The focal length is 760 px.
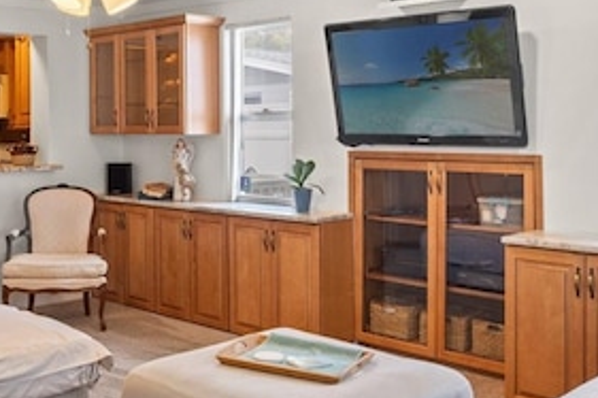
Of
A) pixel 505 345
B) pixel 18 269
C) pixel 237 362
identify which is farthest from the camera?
pixel 18 269

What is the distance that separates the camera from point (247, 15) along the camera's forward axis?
5.44 meters

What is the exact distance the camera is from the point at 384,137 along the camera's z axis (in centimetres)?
467

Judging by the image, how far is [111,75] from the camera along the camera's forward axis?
19.5 ft

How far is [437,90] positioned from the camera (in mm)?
4392

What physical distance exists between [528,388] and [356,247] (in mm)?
1387

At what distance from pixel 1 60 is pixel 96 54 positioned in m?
1.14

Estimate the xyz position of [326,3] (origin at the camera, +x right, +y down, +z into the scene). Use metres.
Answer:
(0.18, -1.30, 4.99)

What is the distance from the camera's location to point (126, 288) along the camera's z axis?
5868mm

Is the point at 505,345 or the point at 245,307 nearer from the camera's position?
the point at 505,345

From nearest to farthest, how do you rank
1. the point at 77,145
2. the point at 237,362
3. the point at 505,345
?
the point at 237,362
the point at 505,345
the point at 77,145

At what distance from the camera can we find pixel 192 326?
534cm

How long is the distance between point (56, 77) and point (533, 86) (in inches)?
144

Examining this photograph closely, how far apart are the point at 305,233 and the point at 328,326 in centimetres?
59

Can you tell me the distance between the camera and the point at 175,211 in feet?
17.9

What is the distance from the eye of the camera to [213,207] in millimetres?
5252

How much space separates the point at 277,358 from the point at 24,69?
438 cm

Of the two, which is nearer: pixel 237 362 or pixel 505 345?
pixel 237 362

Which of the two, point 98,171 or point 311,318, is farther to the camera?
point 98,171

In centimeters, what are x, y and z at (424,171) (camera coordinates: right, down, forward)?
(73, -17, 457)

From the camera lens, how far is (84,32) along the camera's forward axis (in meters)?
6.08

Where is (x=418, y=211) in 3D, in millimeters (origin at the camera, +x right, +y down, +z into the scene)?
(696, 64, 4651)

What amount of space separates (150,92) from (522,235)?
115 inches
